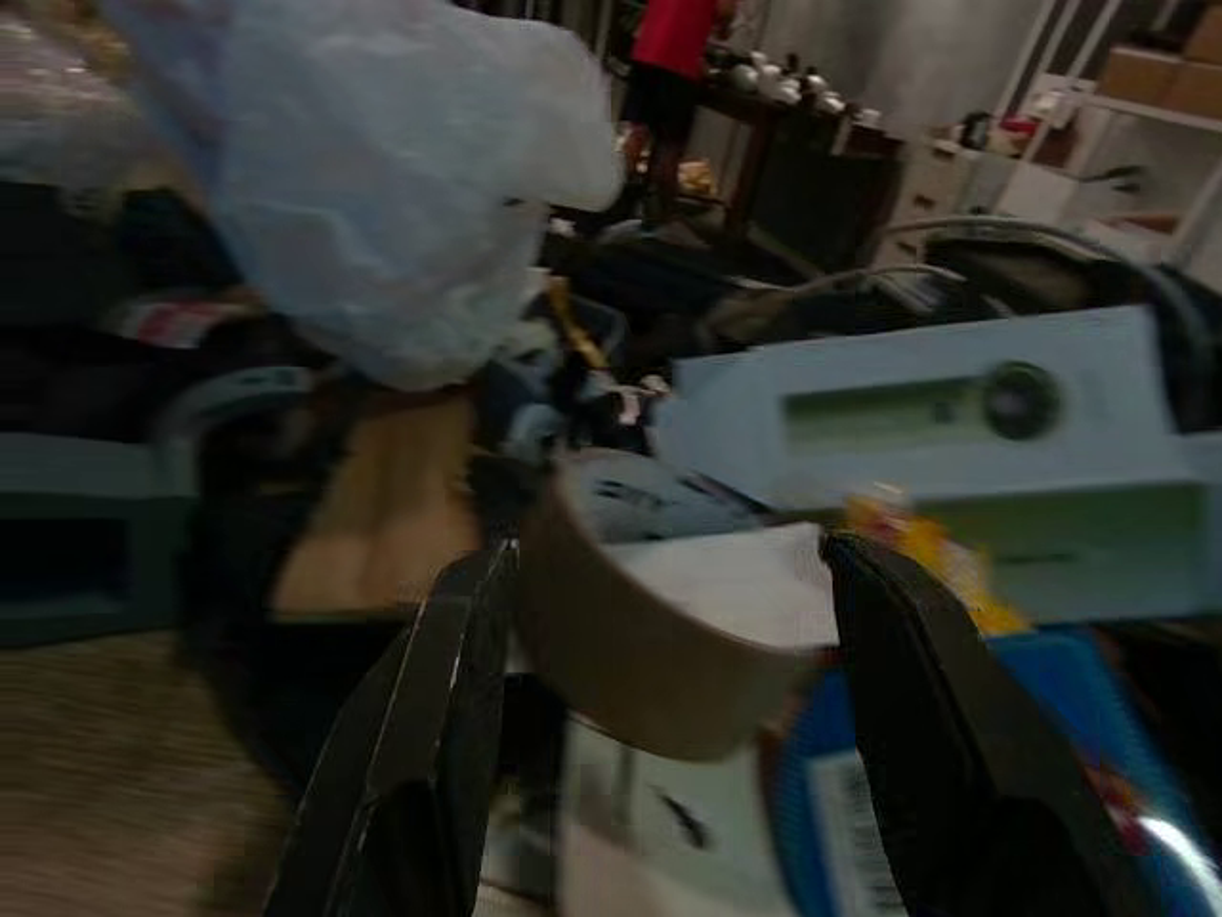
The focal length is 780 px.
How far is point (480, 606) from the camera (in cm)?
9.2
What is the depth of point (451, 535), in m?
0.193
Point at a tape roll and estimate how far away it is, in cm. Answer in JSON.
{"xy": [650, 631], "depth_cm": 16.8}
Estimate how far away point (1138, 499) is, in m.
0.238
